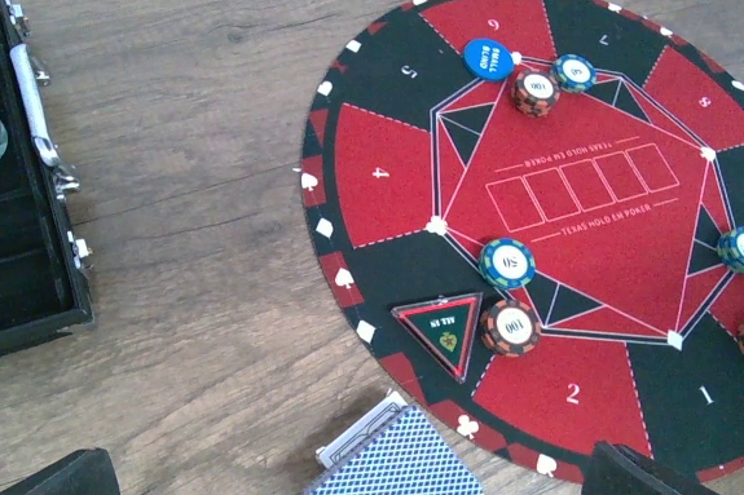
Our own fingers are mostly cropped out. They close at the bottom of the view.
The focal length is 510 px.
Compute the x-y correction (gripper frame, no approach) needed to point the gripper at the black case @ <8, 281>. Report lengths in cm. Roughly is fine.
In the gripper frame, pointing the fingers straight at the black case @ <8, 281> calls for a shift of 22cm to the left and 6cm down.

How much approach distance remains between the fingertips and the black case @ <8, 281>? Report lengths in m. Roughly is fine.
Something like 0.22m.

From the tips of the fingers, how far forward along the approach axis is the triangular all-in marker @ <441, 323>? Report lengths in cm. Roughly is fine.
I'd say 25cm.

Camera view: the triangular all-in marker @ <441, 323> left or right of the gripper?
Right, no doubt.

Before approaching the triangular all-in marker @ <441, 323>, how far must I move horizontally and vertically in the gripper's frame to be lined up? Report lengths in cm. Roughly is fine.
Aligning the claw with the triangular all-in marker @ <441, 323> in the tool frame takes 7cm to the right and 10cm down.

